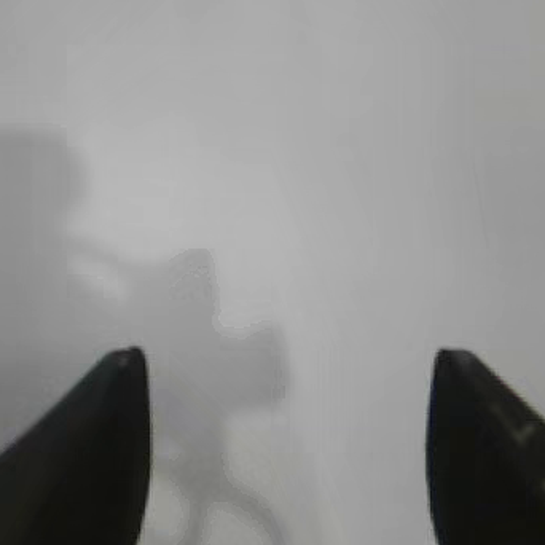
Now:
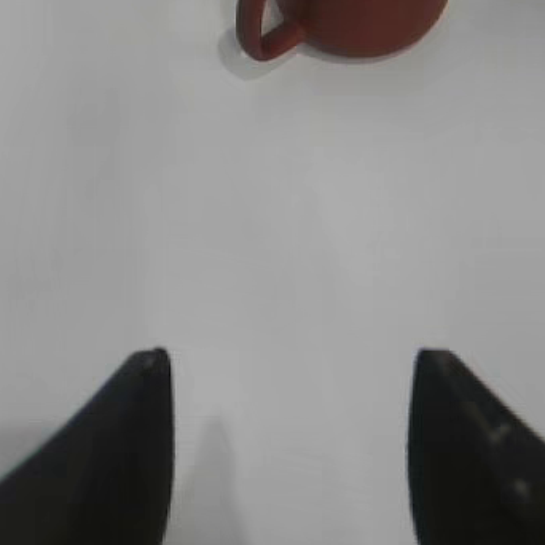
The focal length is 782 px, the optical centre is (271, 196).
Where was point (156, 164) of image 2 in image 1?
out of view
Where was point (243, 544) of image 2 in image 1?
[153, 366]
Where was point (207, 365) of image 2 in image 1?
[126, 180]
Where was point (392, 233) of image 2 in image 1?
[341, 46]
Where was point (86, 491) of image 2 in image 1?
on the gripper
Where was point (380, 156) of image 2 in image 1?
out of view
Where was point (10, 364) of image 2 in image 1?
out of view
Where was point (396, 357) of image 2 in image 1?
[328, 188]
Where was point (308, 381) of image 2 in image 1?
[233, 206]
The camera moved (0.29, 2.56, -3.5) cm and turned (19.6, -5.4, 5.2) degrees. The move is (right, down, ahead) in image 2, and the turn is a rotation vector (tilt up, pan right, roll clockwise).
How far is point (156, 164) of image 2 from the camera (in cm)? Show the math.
Match in image 1: out of view, so can't triangulate
Depth ~ 35.5 cm
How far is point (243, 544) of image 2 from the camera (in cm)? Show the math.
Match in image 1: (153, 366)
Lens distortion: small
With the camera's turn undone = (153, 366) rotated by (-19.6, 5.4, -5.2) degrees = (248, 687)
Parallax in y = 687 - 544 = 143 px
Pixels from centre = 687 - 196 = 491 px
Depth = (focal length * move down - pixels from centre * move ahead) / parallax = (782 * 2.56 - 491 * (-3.5)) / 143 = (2001.92 - (-1718.5)) / 143 = 3720.42 / 143 = 26.0 cm
